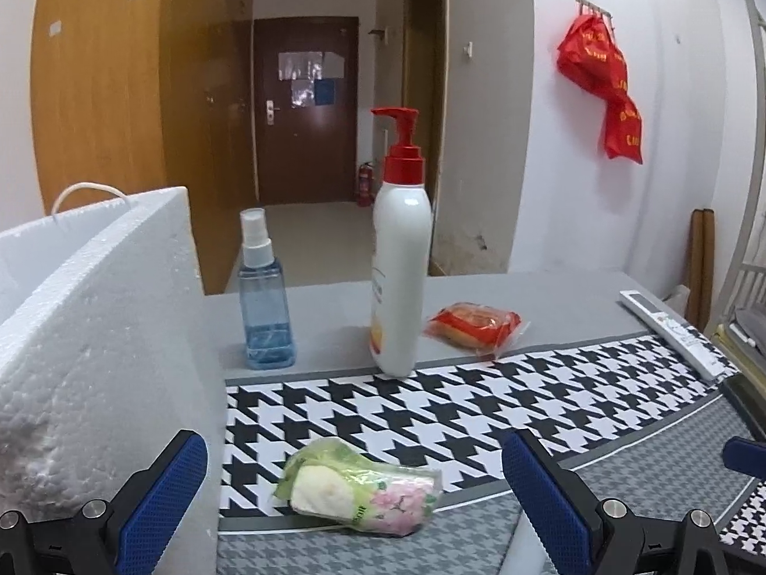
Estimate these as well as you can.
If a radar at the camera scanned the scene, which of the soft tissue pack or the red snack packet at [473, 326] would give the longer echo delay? The red snack packet
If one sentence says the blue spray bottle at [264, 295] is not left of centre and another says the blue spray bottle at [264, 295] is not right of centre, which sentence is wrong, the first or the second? The first
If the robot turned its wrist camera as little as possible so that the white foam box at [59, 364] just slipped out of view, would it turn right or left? Right
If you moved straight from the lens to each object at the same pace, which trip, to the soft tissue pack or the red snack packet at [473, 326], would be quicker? The soft tissue pack
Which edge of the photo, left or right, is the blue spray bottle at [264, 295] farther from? Right
